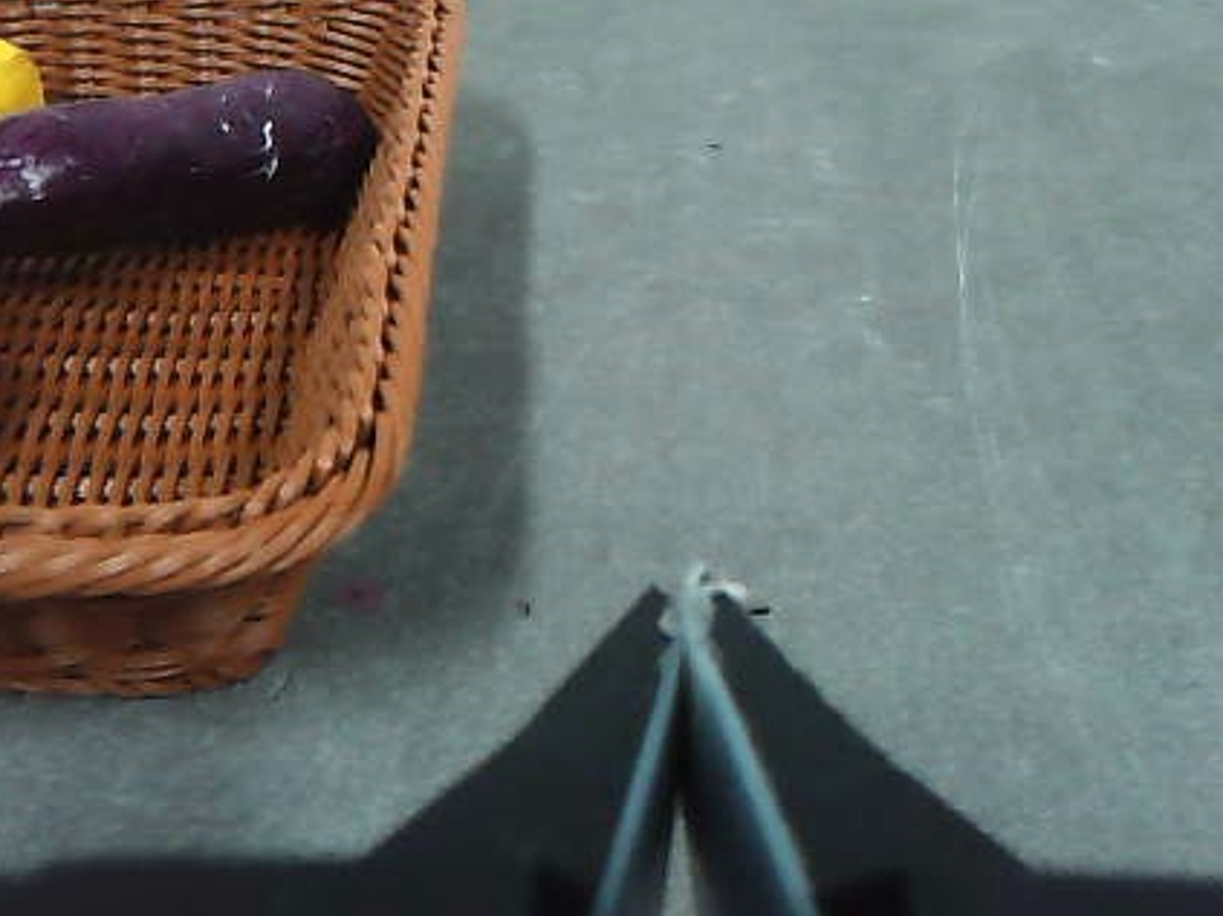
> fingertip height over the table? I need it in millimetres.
112 millimeters.
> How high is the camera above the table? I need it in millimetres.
209 millimeters.
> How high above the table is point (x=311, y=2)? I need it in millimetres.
52 millimeters.
